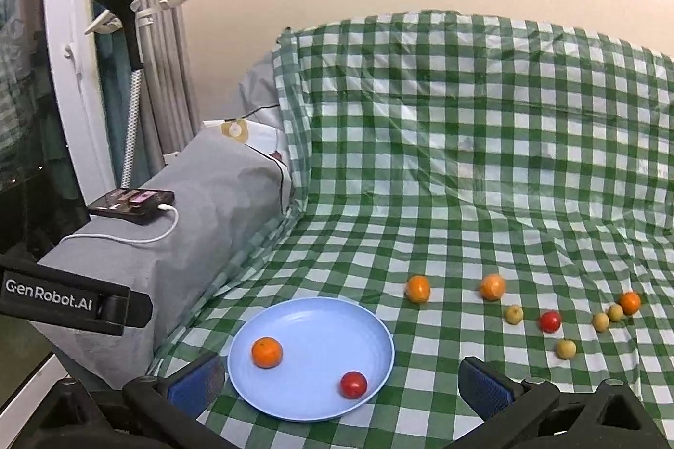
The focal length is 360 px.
Prompt: If the grey cushion near (225, 188) were pushed directly toward the centre of the photo, which way would it move in the image, right or left?
Response: right

Prompt: For someone facing the lens head-on, which arm, right or left, could reach the grey cushion near (225, 188) without crossing their body?
Response: right

